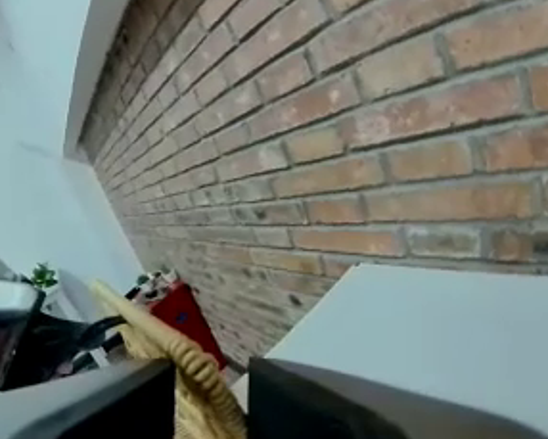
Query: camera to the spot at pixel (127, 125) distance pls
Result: About 920 mm
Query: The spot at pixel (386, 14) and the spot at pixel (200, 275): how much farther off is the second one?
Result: About 767 mm
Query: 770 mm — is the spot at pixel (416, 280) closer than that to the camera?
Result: Yes
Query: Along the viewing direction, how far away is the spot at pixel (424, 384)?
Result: About 267 mm
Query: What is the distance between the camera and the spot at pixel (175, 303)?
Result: About 1185 mm
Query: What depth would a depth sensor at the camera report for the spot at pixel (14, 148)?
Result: About 1367 mm
